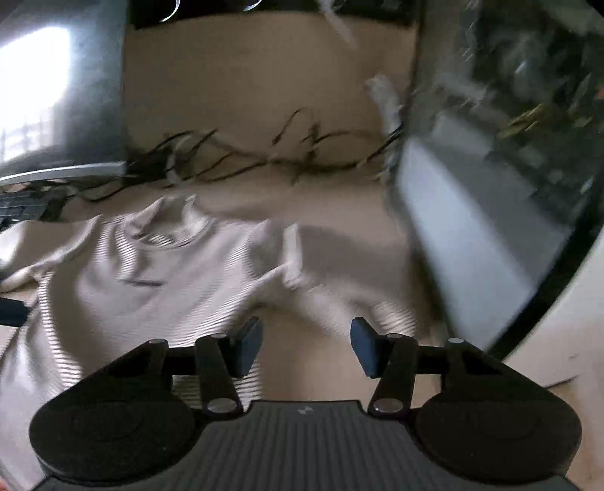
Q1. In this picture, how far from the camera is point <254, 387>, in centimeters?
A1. 19.2 cm.

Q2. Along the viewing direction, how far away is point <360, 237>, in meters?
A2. 0.362 m.

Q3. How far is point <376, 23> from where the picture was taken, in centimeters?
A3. 31.7 cm.

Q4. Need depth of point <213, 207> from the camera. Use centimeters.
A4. 38.9 cm.

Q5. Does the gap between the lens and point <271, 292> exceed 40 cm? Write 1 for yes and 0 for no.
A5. 0

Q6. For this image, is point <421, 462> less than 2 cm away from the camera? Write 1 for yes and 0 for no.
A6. 0

